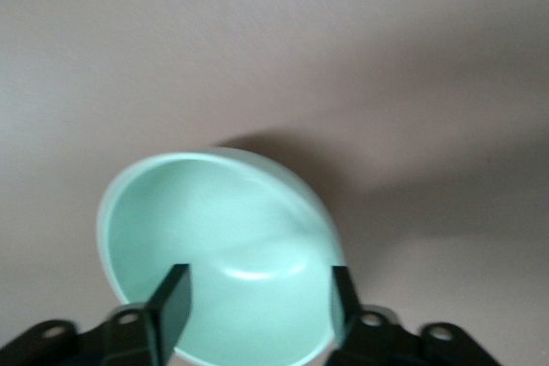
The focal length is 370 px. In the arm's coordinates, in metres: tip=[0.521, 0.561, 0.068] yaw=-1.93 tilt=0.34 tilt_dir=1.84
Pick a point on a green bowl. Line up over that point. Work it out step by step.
Green bowl: at (224, 211)
Going straight down, the gripper lands at: (295, 220)
Gap right in the picture ≈ -0.045 m
Gap up in the picture ≈ 0.000 m
Picture right, in the arm's axes = (cos(yaw), sin(yaw)) = (cos(-1.93), sin(-1.93)) = (-0.352, -0.936)
Picture up, in the arm's axes = (-sin(yaw), cos(yaw)) = (0.936, -0.352)
Move = gap right · picture right + gap up · picture up = -0.045 · (-0.352, -0.936) + 0.000 · (0.936, -0.352) = (0.016, 0.042) m
New position = tip + move = (0.521, 0.561) + (0.016, 0.042) = (0.537, 0.603) m
Length of the move = √(0.016² + 0.042²) = 0.045 m
Already lined up (within 0.02 m)? 0.045 ≥ 0.02, so no
